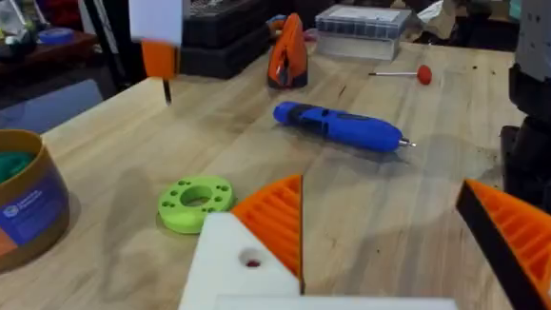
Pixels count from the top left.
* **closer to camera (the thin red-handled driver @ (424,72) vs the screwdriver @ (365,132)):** the screwdriver
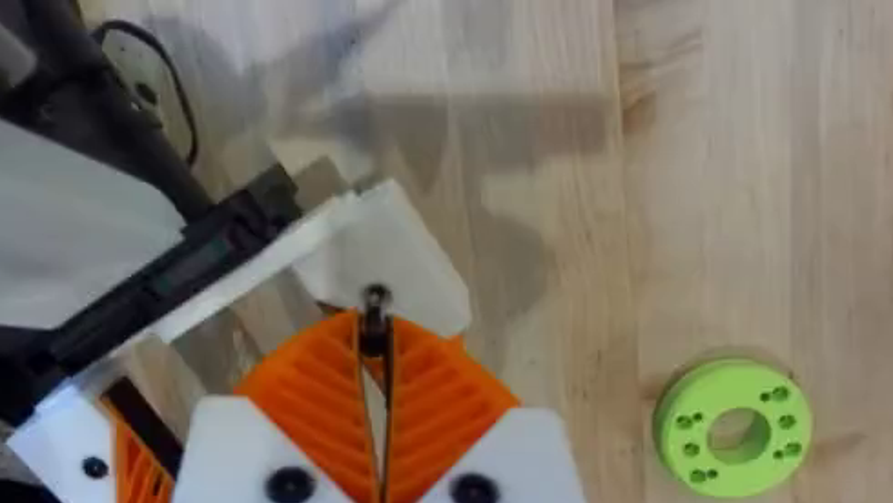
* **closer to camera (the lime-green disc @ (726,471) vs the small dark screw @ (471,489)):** the small dark screw
